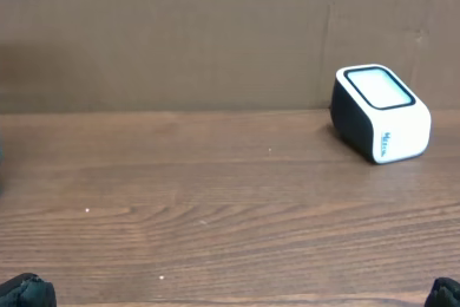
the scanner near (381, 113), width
around 14.6cm
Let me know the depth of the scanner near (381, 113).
around 45.9cm
